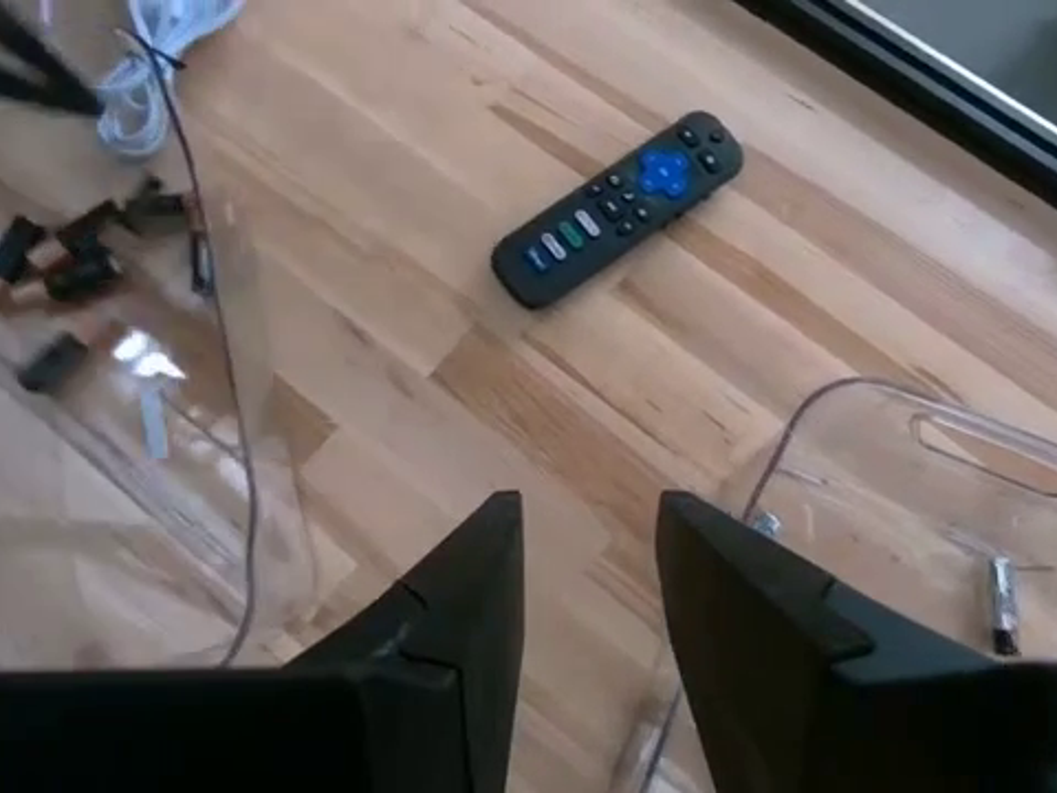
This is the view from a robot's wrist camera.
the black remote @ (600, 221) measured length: 14 cm
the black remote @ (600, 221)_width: 4 cm
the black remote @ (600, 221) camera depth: 35 cm
